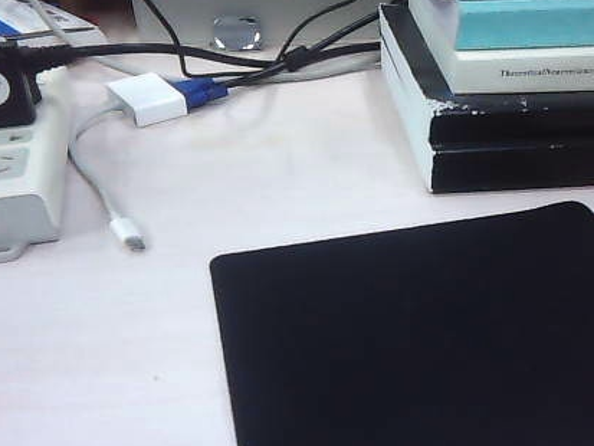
Q: Point (230, 415) or point (216, 134), farther from camera?
a. point (216, 134)
b. point (230, 415)
A: a. point (216, 134)
Q: camera distance: point (384, 64) less than point (314, 399)?
a. No
b. Yes
A: a. No
Q: Less than 20 cm from the camera: is that where point (108, 264) is?
a. Yes
b. No
A: b. No
Q: Distance of point (104, 137) from the lens?
a. 102.5 cm
b. 221.3 cm
c. 22.0 cm
d. 47.5 cm
A: d. 47.5 cm
Q: I'd like to know the distance between point (216, 134) and point (230, 415).
a. 25.5 cm
b. 40.4 cm
A: a. 25.5 cm
Q: Find the distance between point (110, 115) and the camera.
a. 23.4 cm
b. 50.4 cm
c. 108.5 cm
d. 10.9 cm
A: b. 50.4 cm
Q: Estimate the distance that separates point (314, 399) and point (104, 137).
a. 164.2 cm
b. 51.3 cm
c. 91.8 cm
d. 28.7 cm
A: d. 28.7 cm
